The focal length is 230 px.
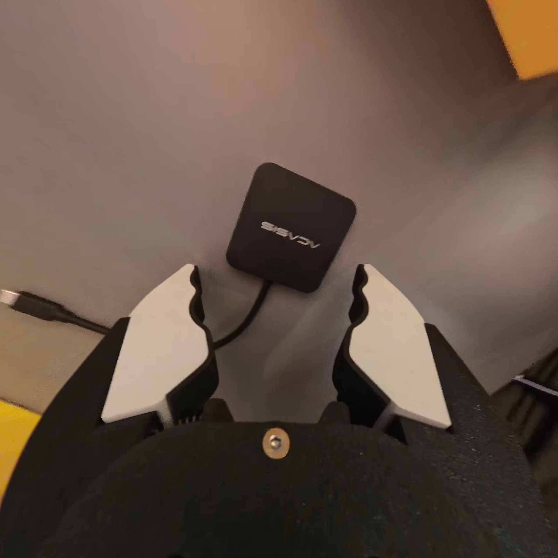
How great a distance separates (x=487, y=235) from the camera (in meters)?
0.160

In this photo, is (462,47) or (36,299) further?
(36,299)

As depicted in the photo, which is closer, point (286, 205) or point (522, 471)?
point (522, 471)

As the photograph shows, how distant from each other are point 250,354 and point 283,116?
15.4 centimetres

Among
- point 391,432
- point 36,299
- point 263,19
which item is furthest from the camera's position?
point 36,299

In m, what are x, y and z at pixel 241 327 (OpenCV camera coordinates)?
(-0.026, 0.034, 0.163)

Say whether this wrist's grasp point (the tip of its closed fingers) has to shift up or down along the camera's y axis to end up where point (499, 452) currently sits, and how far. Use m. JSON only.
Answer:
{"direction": "down", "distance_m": 0.047}

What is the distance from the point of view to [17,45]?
0.334ft

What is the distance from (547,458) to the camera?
0.232 meters

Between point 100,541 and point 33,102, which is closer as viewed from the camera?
point 100,541

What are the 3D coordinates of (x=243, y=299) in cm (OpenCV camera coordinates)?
(-2.4, 1.4, 15.9)

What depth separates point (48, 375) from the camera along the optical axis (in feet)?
0.538

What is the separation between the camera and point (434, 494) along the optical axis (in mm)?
43

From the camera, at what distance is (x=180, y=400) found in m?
0.063

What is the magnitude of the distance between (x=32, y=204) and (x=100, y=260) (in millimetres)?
41

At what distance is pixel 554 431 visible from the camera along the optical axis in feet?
0.781

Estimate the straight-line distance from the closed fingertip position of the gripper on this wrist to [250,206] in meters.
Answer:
0.038

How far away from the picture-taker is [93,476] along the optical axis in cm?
4.7

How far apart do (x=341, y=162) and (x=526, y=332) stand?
8.52 inches

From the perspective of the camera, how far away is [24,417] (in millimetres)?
167

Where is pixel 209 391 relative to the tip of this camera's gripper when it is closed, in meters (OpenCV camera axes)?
(-0.021, 0.044, -0.071)

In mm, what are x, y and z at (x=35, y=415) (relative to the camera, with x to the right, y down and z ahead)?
(-179, 100, 172)

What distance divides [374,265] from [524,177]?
106mm

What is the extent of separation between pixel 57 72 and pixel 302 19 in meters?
0.115

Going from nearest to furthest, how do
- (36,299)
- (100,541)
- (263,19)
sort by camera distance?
(100,541) → (263,19) → (36,299)

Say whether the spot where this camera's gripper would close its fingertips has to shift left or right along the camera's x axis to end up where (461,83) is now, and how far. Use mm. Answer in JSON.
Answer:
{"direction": "right", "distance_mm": 98}
